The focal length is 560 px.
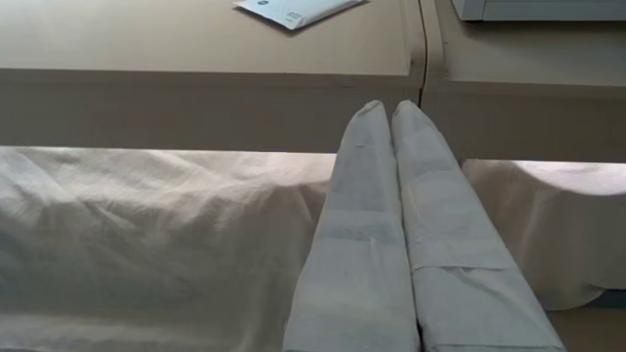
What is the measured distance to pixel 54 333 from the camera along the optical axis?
0.905 m

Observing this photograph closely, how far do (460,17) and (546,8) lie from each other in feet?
0.289

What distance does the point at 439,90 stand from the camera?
0.525 metres

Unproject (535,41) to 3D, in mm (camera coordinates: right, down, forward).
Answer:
(230, -140, 560)

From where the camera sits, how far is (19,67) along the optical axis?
54.1 cm

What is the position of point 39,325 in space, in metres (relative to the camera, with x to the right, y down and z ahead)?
(-0.433, 0.237, 0.913)

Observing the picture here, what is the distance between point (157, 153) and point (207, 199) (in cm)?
12.1

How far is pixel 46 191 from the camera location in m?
0.884

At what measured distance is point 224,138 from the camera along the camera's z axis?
0.584m

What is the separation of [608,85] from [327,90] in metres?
0.265

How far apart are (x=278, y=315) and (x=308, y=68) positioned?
17.97 inches

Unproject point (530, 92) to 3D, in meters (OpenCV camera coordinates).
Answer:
(0.206, -0.079, 0.515)

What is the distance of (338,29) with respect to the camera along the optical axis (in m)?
0.587

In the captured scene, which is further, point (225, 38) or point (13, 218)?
point (13, 218)

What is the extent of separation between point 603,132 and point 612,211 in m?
0.282

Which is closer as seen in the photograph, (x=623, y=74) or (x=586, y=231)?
(x=623, y=74)

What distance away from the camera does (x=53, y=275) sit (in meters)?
0.910

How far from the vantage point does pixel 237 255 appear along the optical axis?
0.850 m

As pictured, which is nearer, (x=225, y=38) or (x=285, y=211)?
(x=225, y=38)

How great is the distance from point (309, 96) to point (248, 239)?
1.169 ft

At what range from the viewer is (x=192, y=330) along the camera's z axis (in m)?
0.893
